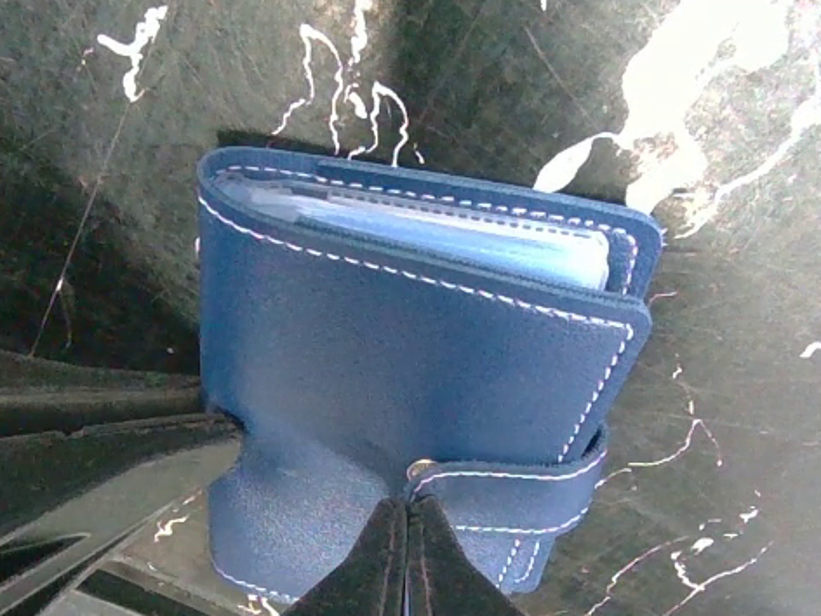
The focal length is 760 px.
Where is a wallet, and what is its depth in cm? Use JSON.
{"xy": [428, 319], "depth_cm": 12.4}
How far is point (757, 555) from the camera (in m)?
0.18
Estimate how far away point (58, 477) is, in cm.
12.3
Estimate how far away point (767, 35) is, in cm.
10.5
